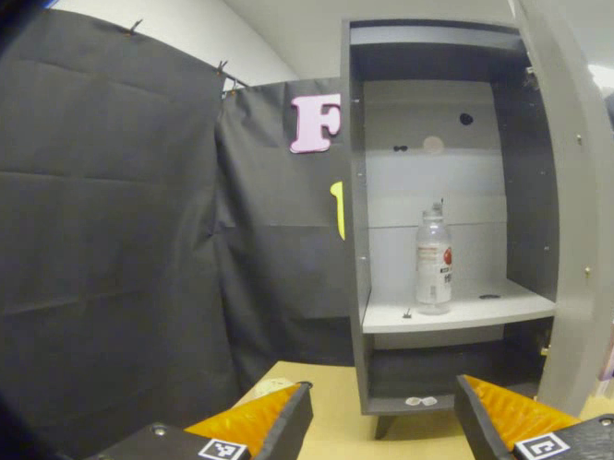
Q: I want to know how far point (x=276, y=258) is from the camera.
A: 114.8cm
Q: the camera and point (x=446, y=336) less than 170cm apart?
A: yep
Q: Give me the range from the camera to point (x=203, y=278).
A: 111.8cm
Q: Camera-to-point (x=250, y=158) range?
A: 122.6cm
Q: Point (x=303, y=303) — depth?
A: 111.3cm
